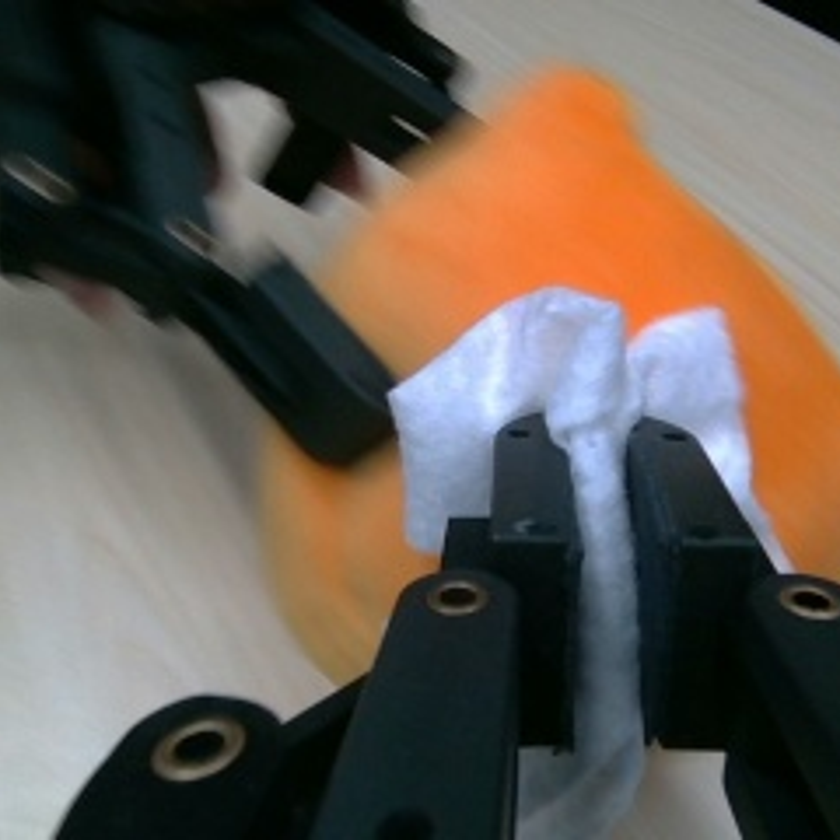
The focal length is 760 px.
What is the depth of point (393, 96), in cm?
16.9
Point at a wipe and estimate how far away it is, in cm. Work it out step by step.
Pixel: (544, 362)
Endpoints: (534, 295), (642, 737)
Size in the image = sqrt((642 - 534)^2 + (737 - 295)^2) = 455 px
Actual size: about 5.7 cm
Depth = focal length * actual size / size in the image = 760 * 5.7 / 455 = 9.5 cm
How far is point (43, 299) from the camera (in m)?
0.28
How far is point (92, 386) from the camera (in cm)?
25.4
